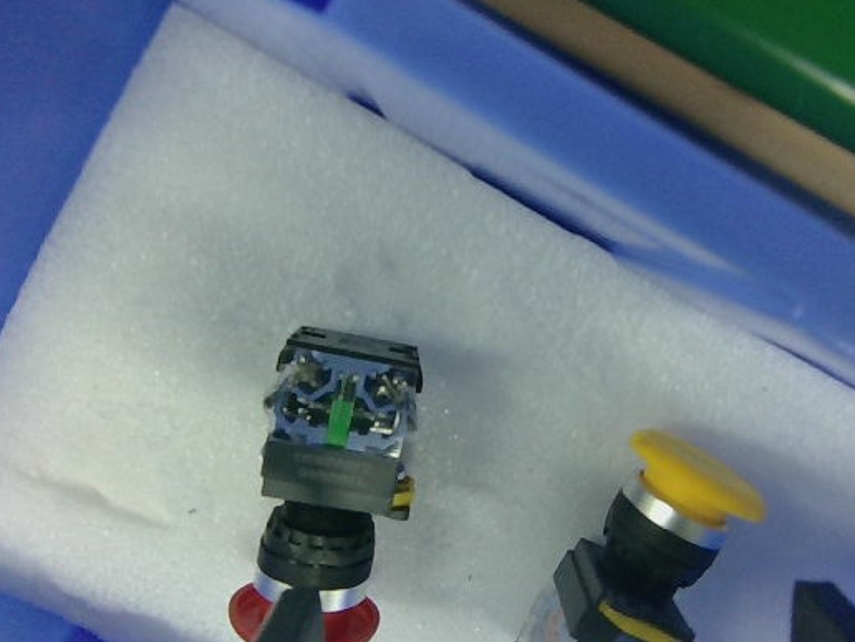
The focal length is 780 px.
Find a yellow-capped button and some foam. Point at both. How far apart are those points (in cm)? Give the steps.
Yellow-capped button: pixel (683, 475), depth ≈ 21.1 cm
Foam: pixel (246, 208), depth ≈ 22.2 cm
Difference across the image ≈ 14.3 cm
Depth difference = 22.2 − 21.1 = 1.1 cm
Straight-line distance = √(difference across the image² + depth difference²) = √(14.3² + 1.1²) = 14.3 cm
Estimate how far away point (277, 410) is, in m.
0.189
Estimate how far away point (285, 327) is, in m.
0.229
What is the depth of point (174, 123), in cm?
21.4
